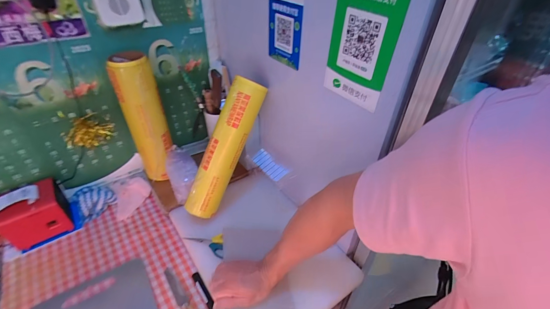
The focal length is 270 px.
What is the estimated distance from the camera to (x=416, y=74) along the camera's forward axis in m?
0.378

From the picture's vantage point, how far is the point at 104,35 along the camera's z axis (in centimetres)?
68.1

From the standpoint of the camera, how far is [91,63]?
0.702 m

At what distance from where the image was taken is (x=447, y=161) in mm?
208

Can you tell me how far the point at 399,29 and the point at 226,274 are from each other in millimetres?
516

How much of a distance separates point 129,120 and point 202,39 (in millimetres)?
342

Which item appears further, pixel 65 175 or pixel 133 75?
pixel 65 175

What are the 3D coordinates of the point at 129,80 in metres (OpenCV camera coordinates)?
(-0.360, -0.182, 0.668)

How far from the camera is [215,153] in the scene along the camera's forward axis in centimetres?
67.3

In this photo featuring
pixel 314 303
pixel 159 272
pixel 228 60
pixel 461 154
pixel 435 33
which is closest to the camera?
pixel 461 154

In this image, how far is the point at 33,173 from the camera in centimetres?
71.7

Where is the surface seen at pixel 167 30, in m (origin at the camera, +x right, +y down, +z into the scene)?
(-0.304, -0.351, 0.770)

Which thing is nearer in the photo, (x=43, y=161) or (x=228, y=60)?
(x=43, y=161)

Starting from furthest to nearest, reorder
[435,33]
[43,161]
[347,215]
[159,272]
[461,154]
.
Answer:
1. [43,161]
2. [159,272]
3. [347,215]
4. [435,33]
5. [461,154]

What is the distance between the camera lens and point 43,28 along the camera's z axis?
1.997 ft

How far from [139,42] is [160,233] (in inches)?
20.86

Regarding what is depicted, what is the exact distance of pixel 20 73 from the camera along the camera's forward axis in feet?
2.035

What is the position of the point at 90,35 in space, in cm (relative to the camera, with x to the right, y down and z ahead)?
(-45.3, -29.1, 66.4)

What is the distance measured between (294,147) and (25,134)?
30.35 inches

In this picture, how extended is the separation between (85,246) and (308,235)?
2.011ft

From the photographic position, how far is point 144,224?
30.01 inches

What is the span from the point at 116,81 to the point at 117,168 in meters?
0.317
